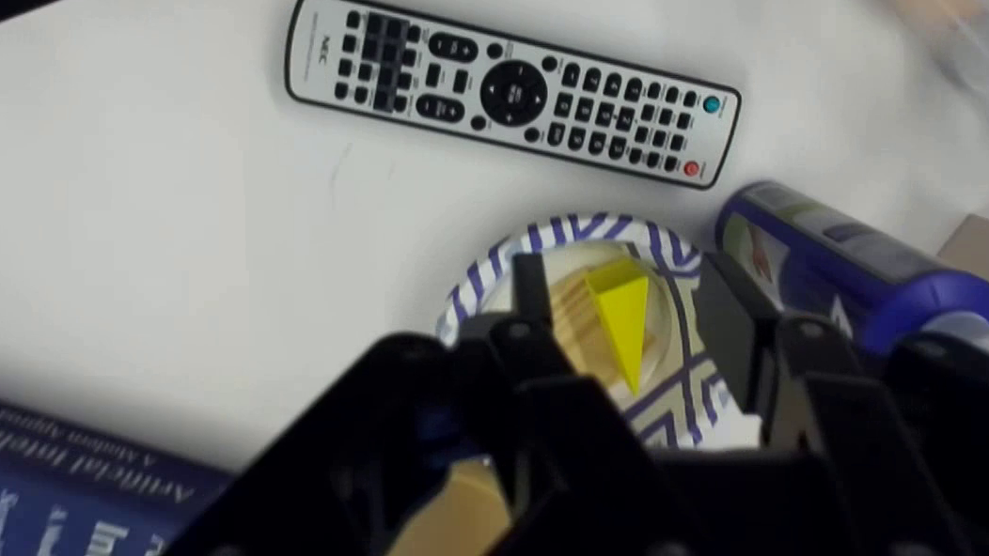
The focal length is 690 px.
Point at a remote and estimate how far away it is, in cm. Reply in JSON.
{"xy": [391, 64], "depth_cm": 31.0}
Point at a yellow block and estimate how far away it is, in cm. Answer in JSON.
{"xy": [617, 282], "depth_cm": 34.0}
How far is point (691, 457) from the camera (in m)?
0.10
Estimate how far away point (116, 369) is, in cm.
35.5
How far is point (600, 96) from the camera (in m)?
0.33
